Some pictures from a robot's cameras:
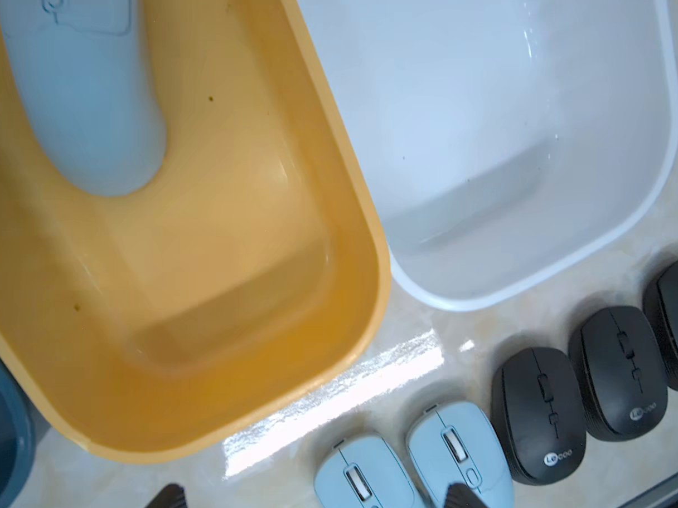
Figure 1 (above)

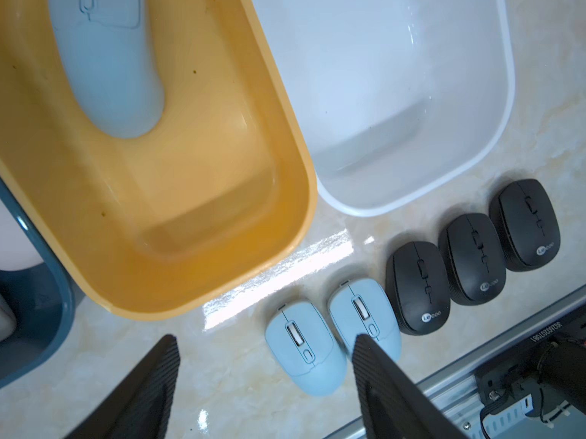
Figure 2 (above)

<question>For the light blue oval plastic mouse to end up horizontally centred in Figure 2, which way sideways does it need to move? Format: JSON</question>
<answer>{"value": "right"}</answer>
